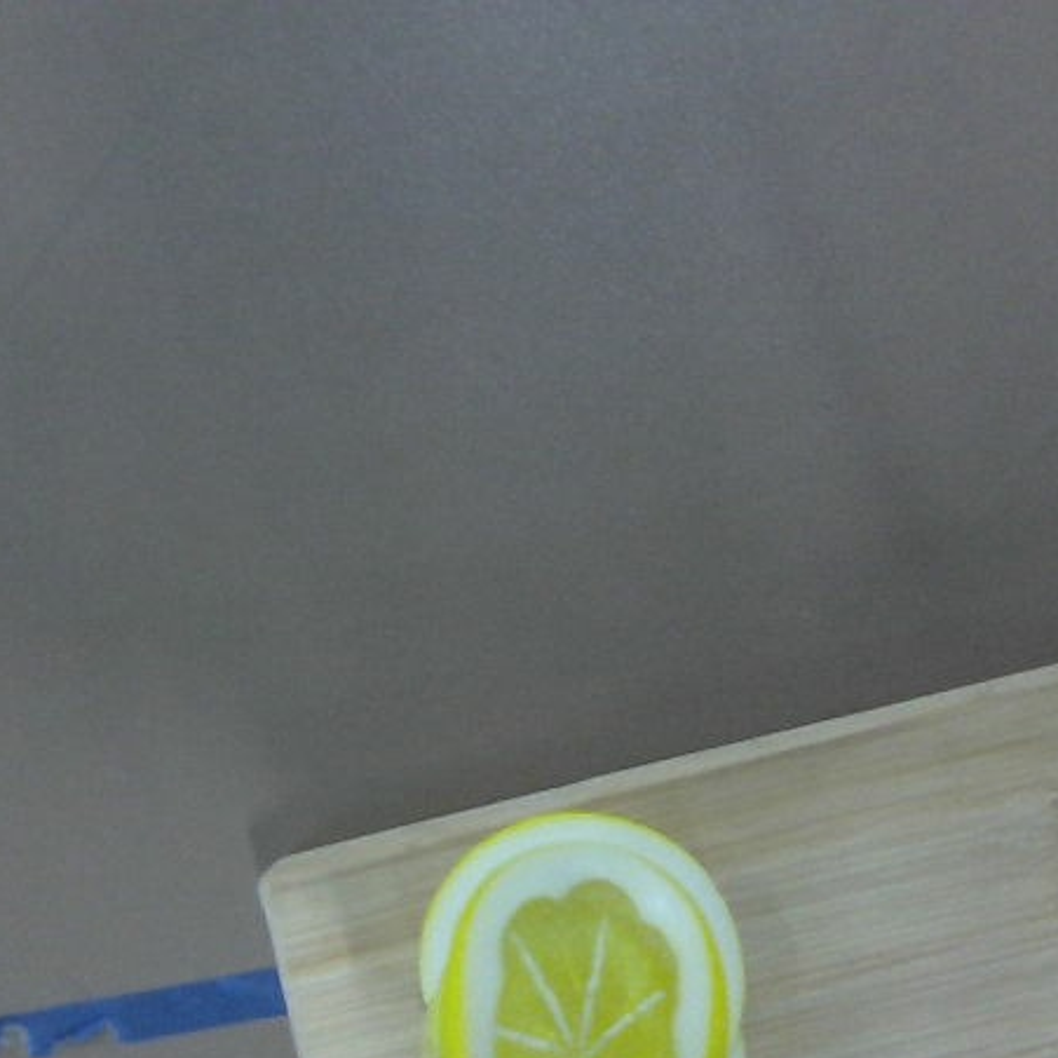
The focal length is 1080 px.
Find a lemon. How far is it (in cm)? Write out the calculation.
Pixel: (585, 986)
Edge pixels: (418, 968), (742, 968)
Span in the image = 742 - 418 = 324 px
True span: about 5.1 cm
Depth = focal length * true span / span in the image = 1080 * 5.1 / 324 = 17.0 cm
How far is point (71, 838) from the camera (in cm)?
23.2
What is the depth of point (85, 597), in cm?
23.5
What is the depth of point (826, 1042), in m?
0.20
